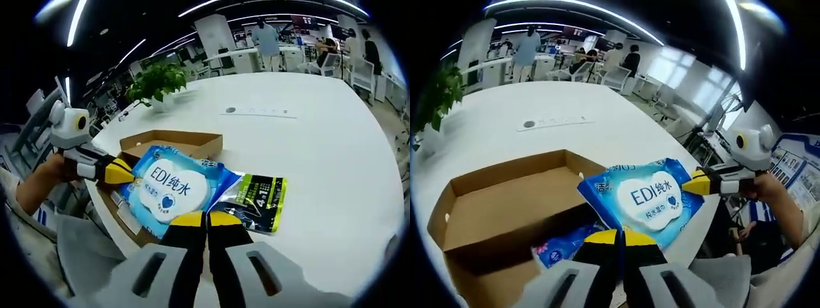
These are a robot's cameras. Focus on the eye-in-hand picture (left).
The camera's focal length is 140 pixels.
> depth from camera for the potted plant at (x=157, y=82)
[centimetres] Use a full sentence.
The depth of the potted plant at (x=157, y=82) is 61.2 cm.
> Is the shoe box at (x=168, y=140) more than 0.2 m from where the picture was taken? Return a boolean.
true
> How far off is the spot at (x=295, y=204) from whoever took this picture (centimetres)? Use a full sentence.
The spot at (x=295, y=204) sits 20.1 cm from the camera.
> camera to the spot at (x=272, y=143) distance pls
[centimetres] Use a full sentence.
The estimated depth of the spot at (x=272, y=143) from the camera is 32.8 cm.
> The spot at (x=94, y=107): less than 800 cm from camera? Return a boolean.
true
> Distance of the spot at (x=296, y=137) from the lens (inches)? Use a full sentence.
The z-distance from the camera to the spot at (x=296, y=137) is 12.2 in.
